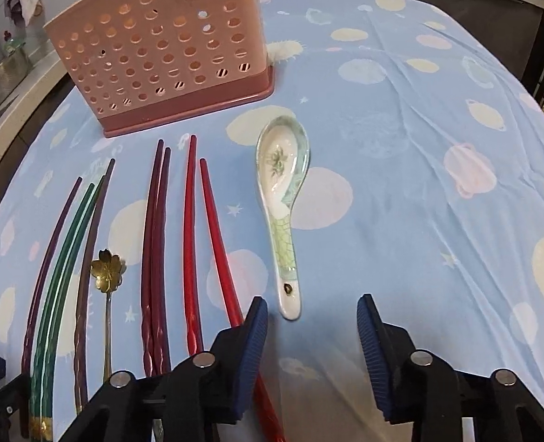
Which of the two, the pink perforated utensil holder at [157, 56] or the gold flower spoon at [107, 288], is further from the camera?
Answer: the pink perforated utensil holder
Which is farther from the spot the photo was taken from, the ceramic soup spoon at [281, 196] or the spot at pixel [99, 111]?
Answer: the spot at pixel [99, 111]
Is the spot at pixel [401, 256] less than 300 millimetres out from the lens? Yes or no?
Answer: yes
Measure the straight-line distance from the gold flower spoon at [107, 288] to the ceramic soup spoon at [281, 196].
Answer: ~128 millimetres
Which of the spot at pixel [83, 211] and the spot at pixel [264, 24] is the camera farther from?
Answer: the spot at pixel [264, 24]
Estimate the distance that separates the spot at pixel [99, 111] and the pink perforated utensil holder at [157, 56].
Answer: ~96 millimetres
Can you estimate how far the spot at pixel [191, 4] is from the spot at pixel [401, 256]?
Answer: ~216 millimetres
